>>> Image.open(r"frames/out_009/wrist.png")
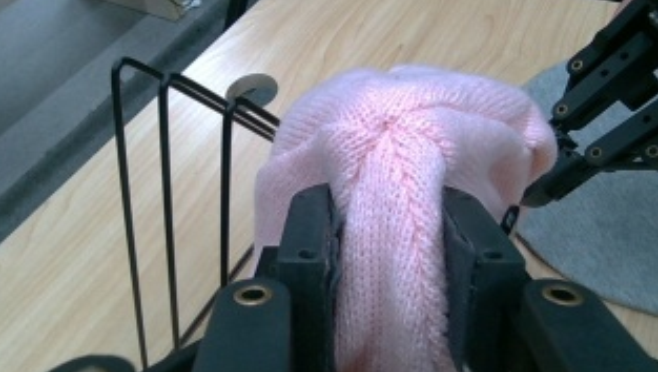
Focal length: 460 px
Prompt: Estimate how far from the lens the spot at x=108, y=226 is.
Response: 14.0 inches

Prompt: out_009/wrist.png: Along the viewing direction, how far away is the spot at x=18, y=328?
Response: 12.3 inches

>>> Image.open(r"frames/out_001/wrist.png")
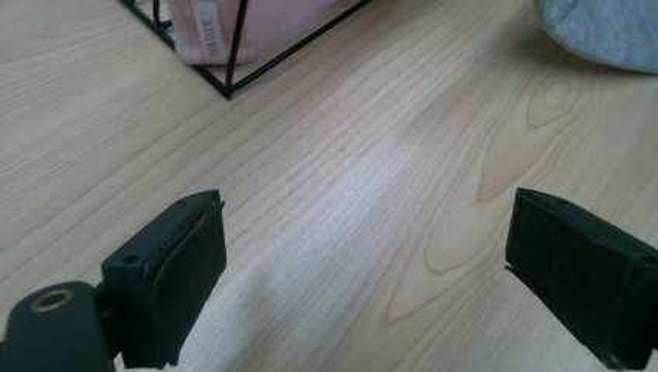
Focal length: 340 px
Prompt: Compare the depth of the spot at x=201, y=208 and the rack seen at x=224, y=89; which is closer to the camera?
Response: the spot at x=201, y=208

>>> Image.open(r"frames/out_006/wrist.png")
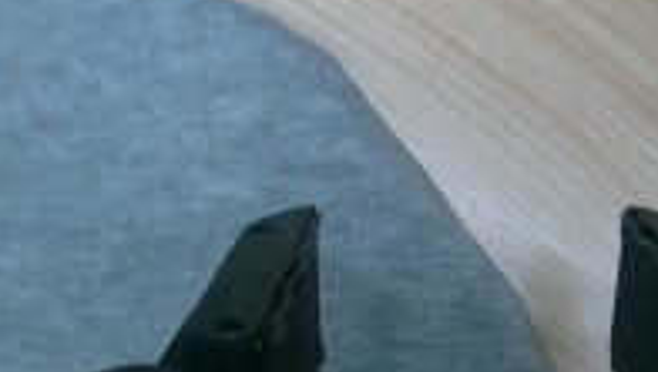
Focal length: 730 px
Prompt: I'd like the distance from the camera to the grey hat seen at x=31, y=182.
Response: 5.3 inches

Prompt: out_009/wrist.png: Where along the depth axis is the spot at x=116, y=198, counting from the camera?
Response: 14.6 inches

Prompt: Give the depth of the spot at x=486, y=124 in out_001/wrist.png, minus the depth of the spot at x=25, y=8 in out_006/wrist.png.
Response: 1.4 inches

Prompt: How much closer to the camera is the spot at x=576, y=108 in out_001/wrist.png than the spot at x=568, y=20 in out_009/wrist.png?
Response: 9.7 inches

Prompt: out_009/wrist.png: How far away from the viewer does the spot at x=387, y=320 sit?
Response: 3.4 inches

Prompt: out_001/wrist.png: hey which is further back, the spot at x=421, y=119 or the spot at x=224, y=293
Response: the spot at x=421, y=119

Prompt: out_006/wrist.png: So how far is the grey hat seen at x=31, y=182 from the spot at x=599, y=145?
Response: 4.1 inches

